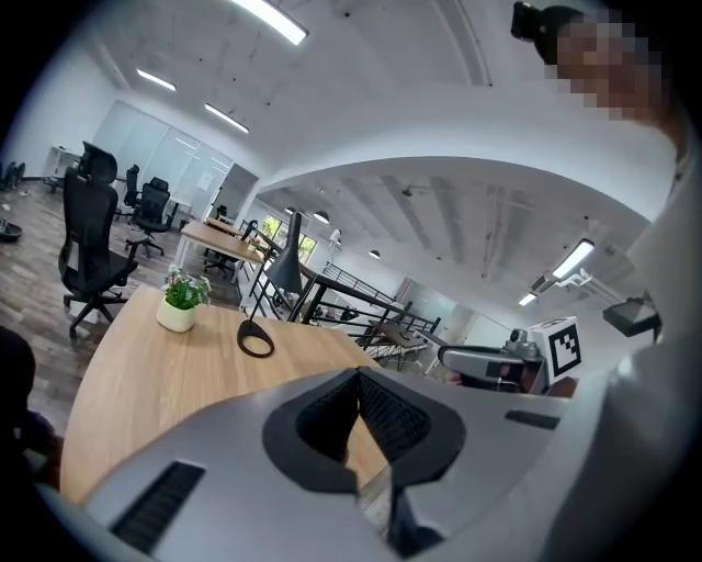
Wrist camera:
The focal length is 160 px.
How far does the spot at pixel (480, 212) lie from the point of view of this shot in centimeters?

Roughly 257 centimetres.

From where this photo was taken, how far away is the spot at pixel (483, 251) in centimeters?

I'd estimate 375 centimetres.

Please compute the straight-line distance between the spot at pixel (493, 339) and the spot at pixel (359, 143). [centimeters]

My estimate is 631 centimetres.

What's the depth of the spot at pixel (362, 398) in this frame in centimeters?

The camera is 9 centimetres from the spot at pixel (362, 398).

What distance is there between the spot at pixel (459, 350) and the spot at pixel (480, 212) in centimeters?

Roughly 364 centimetres in a straight line.

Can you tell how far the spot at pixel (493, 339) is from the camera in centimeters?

Depth: 429 centimetres.

